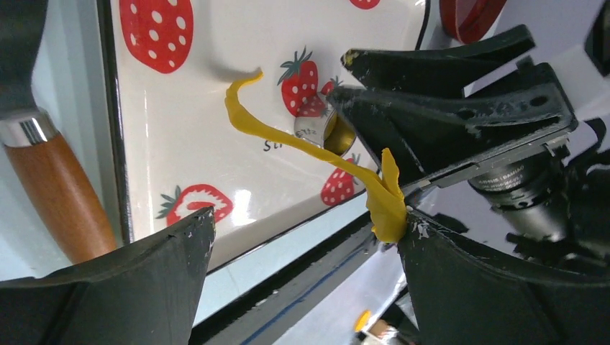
Q1. Figure out whether the thin yellow dough strip located at (385, 205) lies left or right of the hand.
A1. Right.

Q2. How far into the scene is the thin yellow dough strip located at (385, 205), counting from the camera, in mm?
A2. 130 millimeters.

